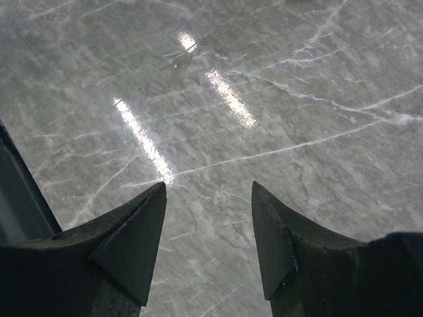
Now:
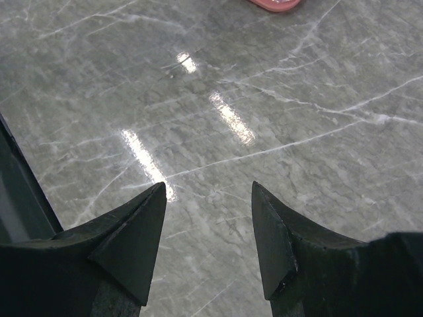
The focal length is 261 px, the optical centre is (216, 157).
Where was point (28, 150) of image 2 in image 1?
[21, 143]
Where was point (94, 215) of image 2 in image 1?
[92, 214]
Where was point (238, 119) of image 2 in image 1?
[248, 115]
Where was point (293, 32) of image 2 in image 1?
[310, 18]
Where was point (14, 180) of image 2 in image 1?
[7, 175]
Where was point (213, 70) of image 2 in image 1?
[221, 60]
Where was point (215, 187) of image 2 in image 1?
[221, 188]
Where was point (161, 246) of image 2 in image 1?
[163, 248]
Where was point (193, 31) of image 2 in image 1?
[200, 15]
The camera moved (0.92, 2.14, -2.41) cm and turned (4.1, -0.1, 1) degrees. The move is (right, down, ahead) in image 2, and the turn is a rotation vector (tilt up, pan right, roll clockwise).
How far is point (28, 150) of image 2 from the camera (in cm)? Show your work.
Match in image 1: (21, 143)
Lens distortion: small
Corrected for the turn = (21, 143) rotated by (-4.1, 0.1, -1) degrees = (22, 165)
Disparity in y = 165 - 150 = 15 px
Pixels from centre = 165 - 157 = 8 px
Depth = (focal length * move down - pixels from centre * move ahead) / disparity = (261 * 2.14 - 8 * (-2.41)) / 15 = (558.54 - (-19.28)) / 15 = 577.82 / 15 = 38.5 cm
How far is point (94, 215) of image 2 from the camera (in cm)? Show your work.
Match in image 1: (92, 214)
Lens distortion: small
Corrected for the turn = (92, 214) rotated by (-4.1, 0.1, -1) degrees = (91, 236)
Disparity in y = 236 - 215 = 21 px
Pixels from centre = 236 - 157 = 79 px
Depth = (focal length * move down - pixels from centre * move ahead) / disparity = (261 * 2.14 - 79 * (-2.41)) / 21 = (558.54 - (-190.39)) / 21 = 748.93 / 21 = 35.7 cm
